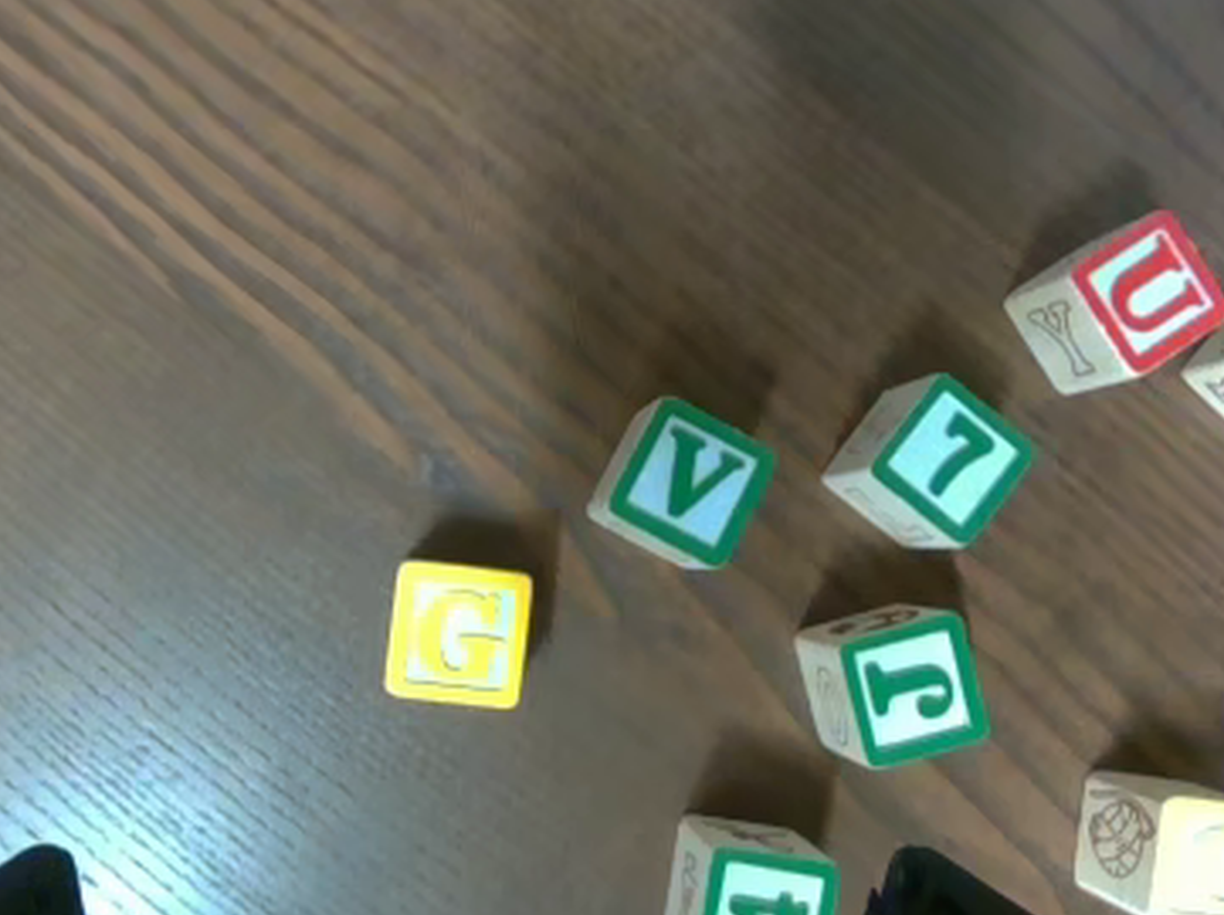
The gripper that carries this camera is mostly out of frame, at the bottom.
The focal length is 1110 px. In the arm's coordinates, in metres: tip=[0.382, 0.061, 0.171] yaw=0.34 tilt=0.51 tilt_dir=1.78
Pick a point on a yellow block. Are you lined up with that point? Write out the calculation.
Yellow block: pixel (456, 645)
Going straight down, the gripper lands at: (413, 709)
Offset right in the image ≈ 0.009 m
Offset up in the image ≈ 0.015 m
Image right, in the arm's axes = (cos(yaw), sin(yaw)) = (cos(0.34), sin(0.34)) = (0.943, 0.333)
Image up, in the arm's axes = (-sin(yaw), cos(yaw)) = (-0.333, 0.943)
Move = offset right × image right + offset up × image up = 0.009 × (0.943, 0.333) + 0.015 × (-0.333, 0.943) = (0.003, 0.017) m
Target = tip + move = (0.382, 0.061) + (0.003, 0.017) = (0.385, 0.078) m
Distance to move = √(0.003² + 0.017²) = 0.017 m
Lined up (within 0.02 m)? 0.017 < 0.02, so yes
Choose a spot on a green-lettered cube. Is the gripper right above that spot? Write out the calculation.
Green-lettered cube: pixel (751, 899)
Going straight down, the gripper lands at: (413, 709)
Offset right in the image ≈ 0.077 m
Offset up in the image ≈ -0.043 m
Image right, in the arm's axes = (cos(yaw), sin(yaw)) = (cos(0.34), sin(0.34)) = (0.943, 0.333)
Image up, in the arm's axes = (-sin(yaw), cos(yaw)) = (-0.333, 0.943)
Move = offset right × image right + offset up × image up = 0.077 × (0.943, 0.333) + (-0.043) × (-0.333, 0.943) = (0.087, -0.015) m
Target = tip + move = (0.382, 0.061) + (0.087, -0.015) = (0.469, 0.046) m
Distance to move = √(0.087² + (-0.015)²) = 0.088 m
Lined up (within 0.02 m)? 0.088 ≥ 0.02, so no
